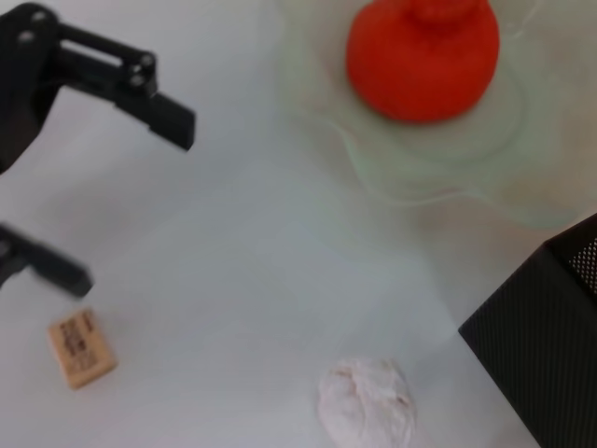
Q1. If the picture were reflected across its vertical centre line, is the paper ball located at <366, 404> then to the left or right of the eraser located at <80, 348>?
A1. left

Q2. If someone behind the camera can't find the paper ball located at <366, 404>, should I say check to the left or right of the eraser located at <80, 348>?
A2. right

